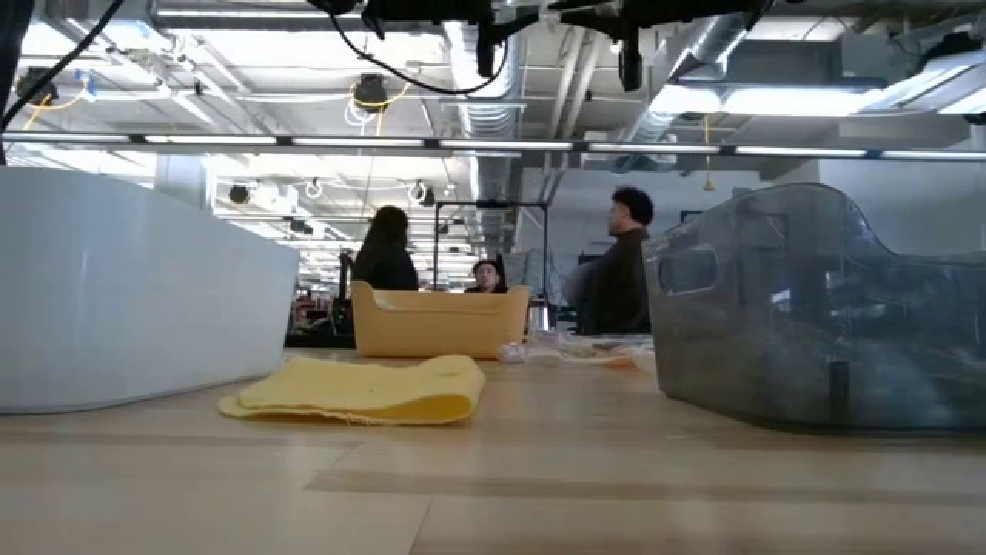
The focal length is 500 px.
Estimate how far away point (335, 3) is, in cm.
54.6
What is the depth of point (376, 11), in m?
0.553
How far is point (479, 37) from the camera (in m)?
0.605
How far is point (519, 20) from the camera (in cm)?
57.4
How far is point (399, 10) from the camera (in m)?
0.561
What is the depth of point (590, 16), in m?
0.530
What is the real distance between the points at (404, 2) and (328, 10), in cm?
8.5
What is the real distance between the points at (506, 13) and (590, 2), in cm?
10.6
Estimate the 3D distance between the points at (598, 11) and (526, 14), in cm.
8.3
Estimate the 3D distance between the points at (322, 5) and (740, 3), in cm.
44.0
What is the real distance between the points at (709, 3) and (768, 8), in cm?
5.9
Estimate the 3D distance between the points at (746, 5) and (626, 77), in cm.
13.2
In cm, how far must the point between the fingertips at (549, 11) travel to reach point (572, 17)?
2.9
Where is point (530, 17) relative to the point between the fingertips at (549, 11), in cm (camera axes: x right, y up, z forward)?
-1.8, 0.7, 2.6
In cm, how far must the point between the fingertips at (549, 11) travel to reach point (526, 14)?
3.3
